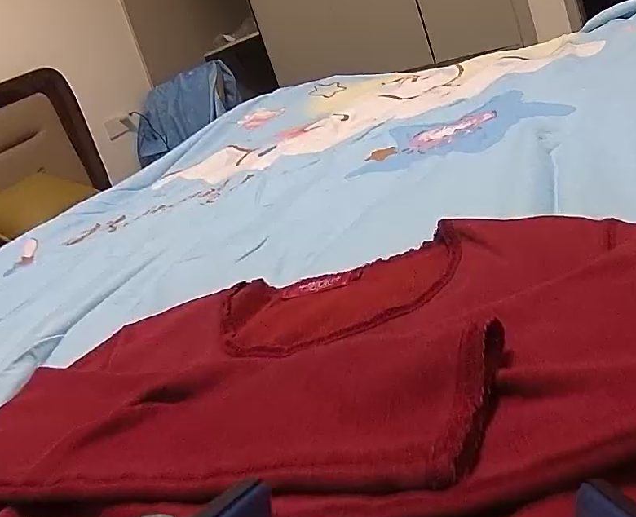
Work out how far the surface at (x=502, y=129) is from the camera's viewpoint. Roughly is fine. 25 inches
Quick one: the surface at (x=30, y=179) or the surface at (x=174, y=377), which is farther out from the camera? the surface at (x=30, y=179)
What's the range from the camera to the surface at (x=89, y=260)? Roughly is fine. 35 inches
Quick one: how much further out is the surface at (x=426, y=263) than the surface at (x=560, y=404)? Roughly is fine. 7 inches
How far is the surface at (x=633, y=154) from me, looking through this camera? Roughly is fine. 17 inches
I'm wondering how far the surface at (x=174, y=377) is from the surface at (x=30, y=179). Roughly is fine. 72 inches
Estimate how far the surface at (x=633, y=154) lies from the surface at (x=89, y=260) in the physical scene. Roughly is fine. 30 inches
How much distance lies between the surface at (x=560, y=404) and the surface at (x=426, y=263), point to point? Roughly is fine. 7 inches
